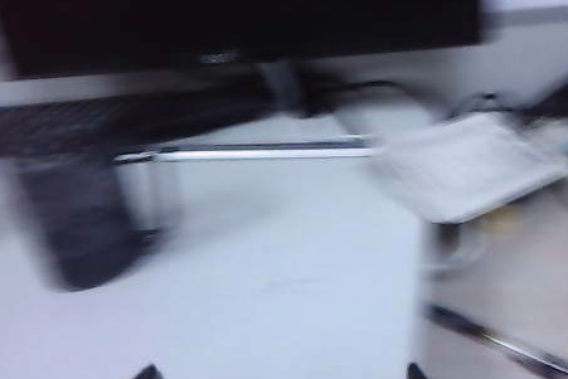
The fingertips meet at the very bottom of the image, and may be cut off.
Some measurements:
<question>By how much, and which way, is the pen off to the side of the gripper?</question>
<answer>It comes to 13.8 centimetres right.</answer>
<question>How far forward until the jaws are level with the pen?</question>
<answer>I'd say 18.4 centimetres.</answer>
